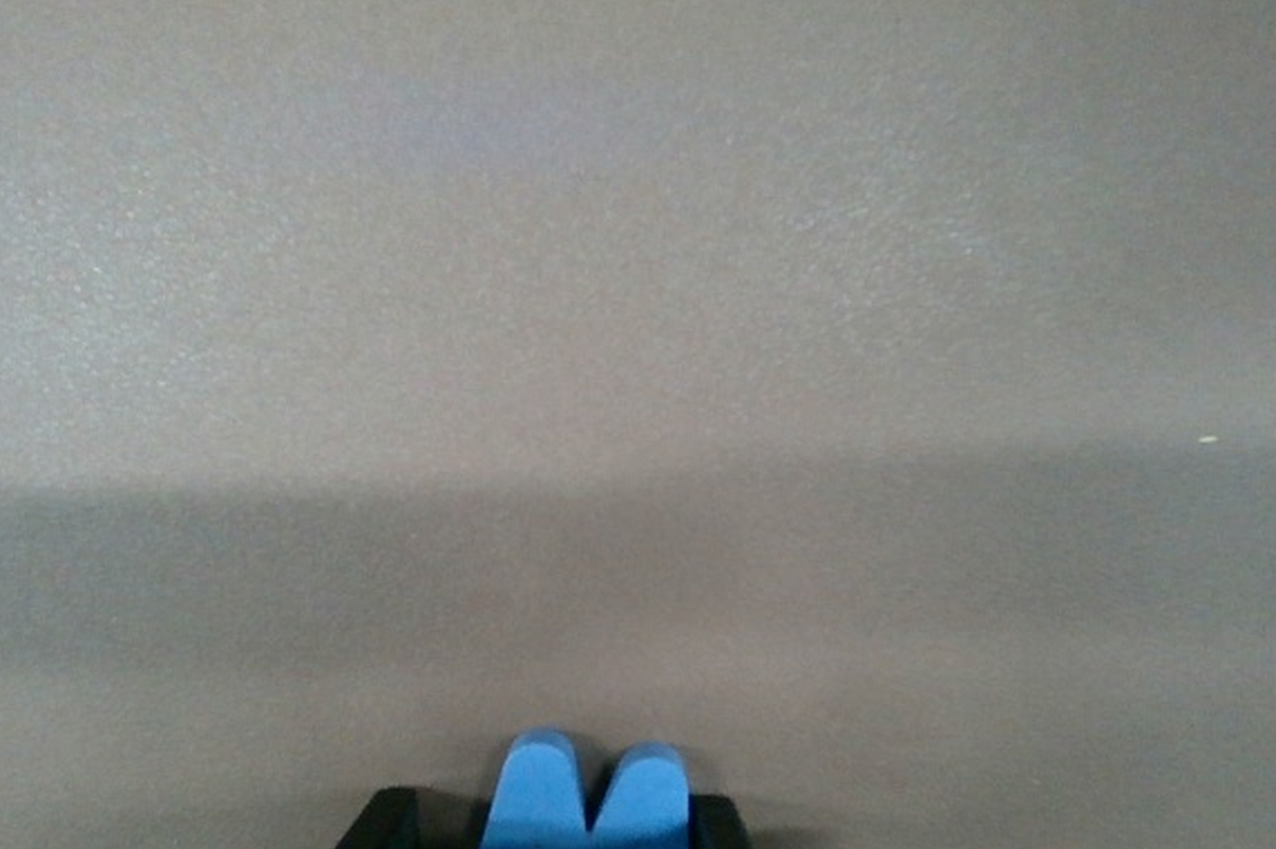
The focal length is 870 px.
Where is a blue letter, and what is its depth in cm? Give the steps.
Position in the image: (537, 814)
Edge pixels: (488, 817), (686, 840)
Apparent span = √((686 − 488)² + (840 − 817)²) = 199 px
Physical span ≈ 3.2 cm
Depth = focal length × physical span / apparent span = 870 × 3.2 / 199 = 14.0 cm
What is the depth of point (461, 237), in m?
0.13
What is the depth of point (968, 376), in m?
0.13
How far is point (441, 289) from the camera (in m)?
0.13
